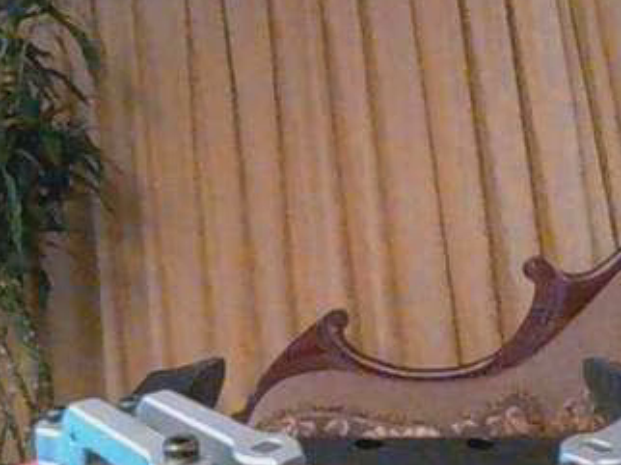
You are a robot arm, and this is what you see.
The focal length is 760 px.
**Question:** Which sits further from the lens, the spot at [269, 2] or the spot at [587, 51]?
**Answer:** Looks like the spot at [269, 2].

**Question:** Which sits further from the lens, the spot at [417, 18] or the spot at [74, 359]?
**Answer:** Looks like the spot at [74, 359].

**Question:** Can you estimate how far the spot at [413, 350] is from the spot at [587, 51], in m? Round it.
**Answer:** 1.2 m

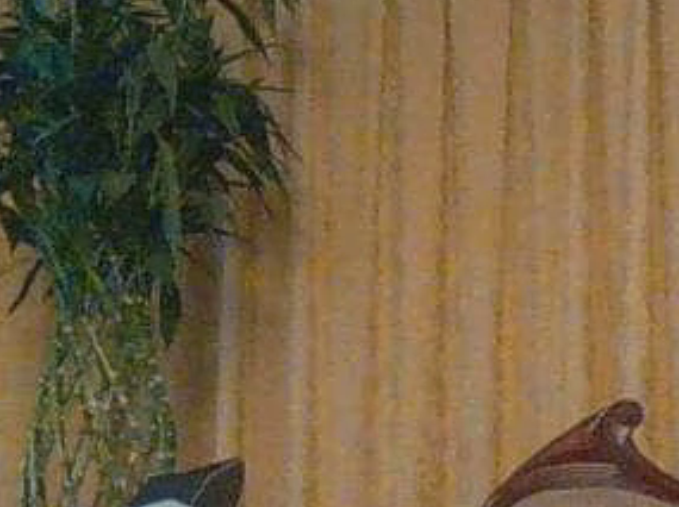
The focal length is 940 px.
**Question:** Which sits further from the lens, the spot at [72, 53] or the spot at [553, 115]?
**Answer:** Looks like the spot at [553, 115].

**Question:** Can you estimate how far the spot at [627, 327] is from the spot at [360, 501], in m? Round it.
**Answer:** 0.8 m

